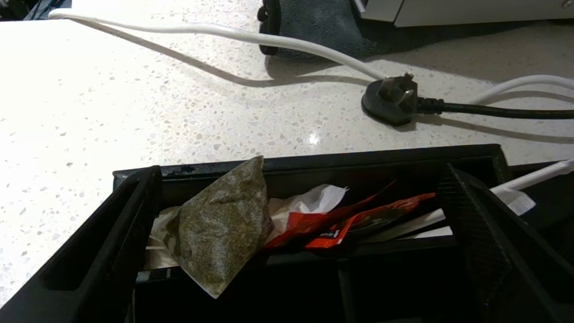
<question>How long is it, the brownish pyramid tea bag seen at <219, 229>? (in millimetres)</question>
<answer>Looks like 42 mm.</answer>
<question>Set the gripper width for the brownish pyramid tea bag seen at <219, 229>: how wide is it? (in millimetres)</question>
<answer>About 30 mm.</answer>
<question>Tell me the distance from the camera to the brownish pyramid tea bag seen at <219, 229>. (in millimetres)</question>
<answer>Around 127 mm.</answer>
